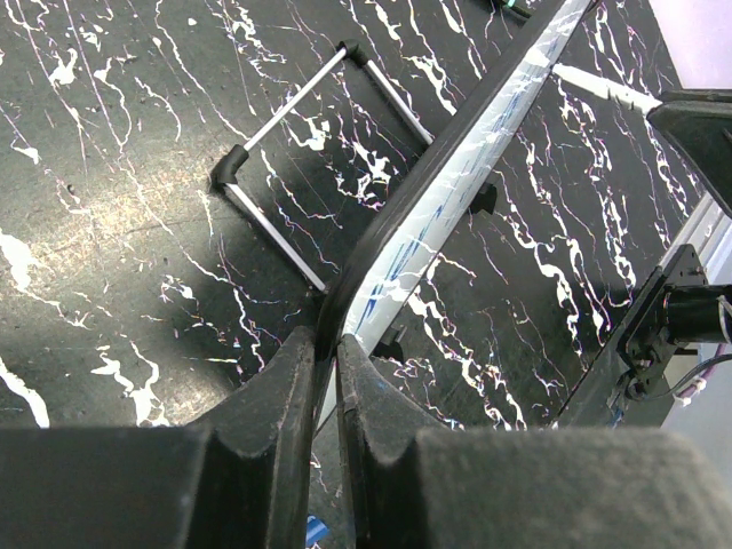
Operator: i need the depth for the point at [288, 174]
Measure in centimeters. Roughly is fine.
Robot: 32 centimeters
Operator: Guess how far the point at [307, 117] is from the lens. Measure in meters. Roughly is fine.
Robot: 0.33 meters
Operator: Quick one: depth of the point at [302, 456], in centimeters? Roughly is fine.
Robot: 8 centimeters
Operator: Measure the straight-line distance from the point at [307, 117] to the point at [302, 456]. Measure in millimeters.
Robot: 286 millimeters
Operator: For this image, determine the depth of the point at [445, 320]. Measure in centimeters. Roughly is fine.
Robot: 39 centimeters
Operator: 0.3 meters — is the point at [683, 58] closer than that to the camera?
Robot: no
